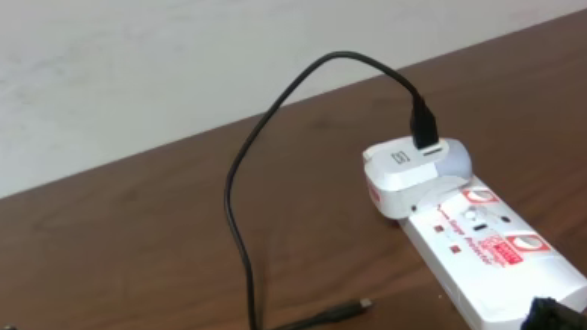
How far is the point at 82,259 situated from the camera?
0.440 metres

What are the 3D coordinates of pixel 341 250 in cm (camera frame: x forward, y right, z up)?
(36.4, 3.5, -6.3)

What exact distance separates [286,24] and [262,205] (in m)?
0.229

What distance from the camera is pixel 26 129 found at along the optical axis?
564 millimetres

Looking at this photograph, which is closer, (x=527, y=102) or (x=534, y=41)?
(x=527, y=102)

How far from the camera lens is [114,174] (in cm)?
57.3

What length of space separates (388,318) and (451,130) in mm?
224

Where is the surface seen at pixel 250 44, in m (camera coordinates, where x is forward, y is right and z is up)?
(0.564, -0.050, 0.137)

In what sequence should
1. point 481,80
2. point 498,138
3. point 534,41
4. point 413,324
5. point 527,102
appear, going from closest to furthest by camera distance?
point 413,324, point 498,138, point 527,102, point 481,80, point 534,41

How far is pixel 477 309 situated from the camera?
26.3cm

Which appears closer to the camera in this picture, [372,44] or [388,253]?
[388,253]

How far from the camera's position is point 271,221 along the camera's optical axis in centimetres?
41.7

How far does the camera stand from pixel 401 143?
1.181ft

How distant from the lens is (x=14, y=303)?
0.409m

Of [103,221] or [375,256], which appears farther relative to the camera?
[103,221]

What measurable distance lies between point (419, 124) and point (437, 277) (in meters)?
0.100

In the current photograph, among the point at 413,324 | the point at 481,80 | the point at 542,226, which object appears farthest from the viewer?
the point at 481,80

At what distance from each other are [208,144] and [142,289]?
0.233 meters

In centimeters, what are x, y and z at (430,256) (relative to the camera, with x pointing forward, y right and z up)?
(31.5, 8.6, -5.8)

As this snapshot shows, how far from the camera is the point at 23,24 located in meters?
0.512

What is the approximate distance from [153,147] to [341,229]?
312 millimetres

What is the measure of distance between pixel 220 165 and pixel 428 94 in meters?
0.236

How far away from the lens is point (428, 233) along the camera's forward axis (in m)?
0.321
